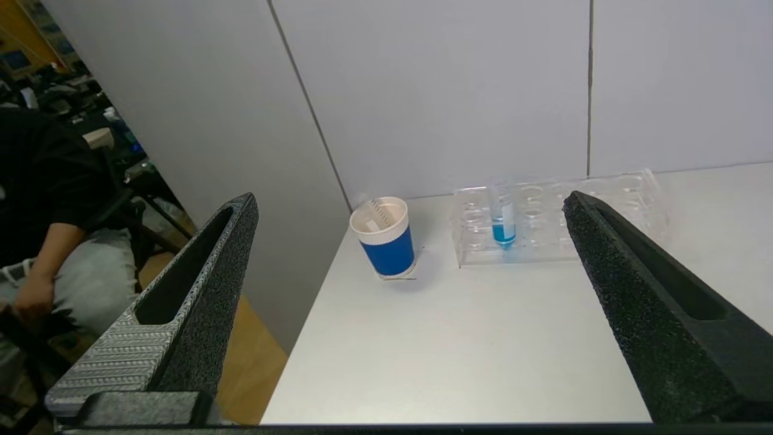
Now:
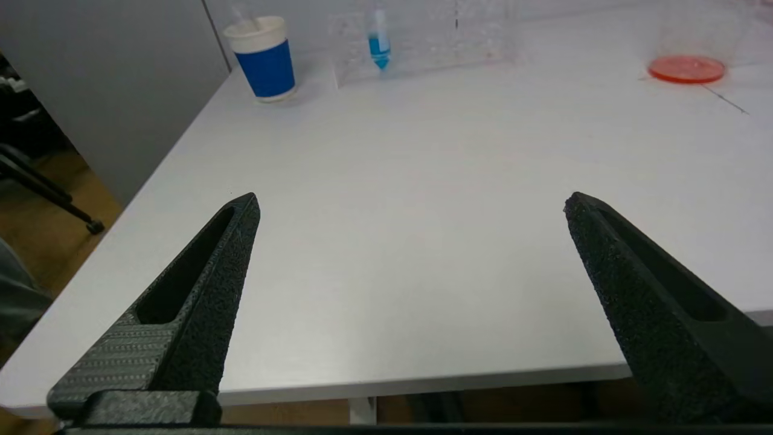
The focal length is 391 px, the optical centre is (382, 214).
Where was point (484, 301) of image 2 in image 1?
out of view
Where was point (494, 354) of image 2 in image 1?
out of view
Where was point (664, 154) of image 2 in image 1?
out of view
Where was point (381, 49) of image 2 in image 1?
[506, 237]
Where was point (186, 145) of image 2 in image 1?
[313, 333]
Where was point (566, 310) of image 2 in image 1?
out of view
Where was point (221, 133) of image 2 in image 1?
[345, 321]
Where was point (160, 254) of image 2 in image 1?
out of view
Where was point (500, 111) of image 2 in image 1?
hidden
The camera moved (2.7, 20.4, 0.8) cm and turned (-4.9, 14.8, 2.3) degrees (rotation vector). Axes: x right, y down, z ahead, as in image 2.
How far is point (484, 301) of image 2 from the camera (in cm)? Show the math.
Match in image 1: out of view, so can't triangulate
Depth by eye: about 24.5 cm
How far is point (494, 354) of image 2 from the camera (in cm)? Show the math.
Match in image 1: out of view, so can't triangulate
Depth by eye: about 21.8 cm
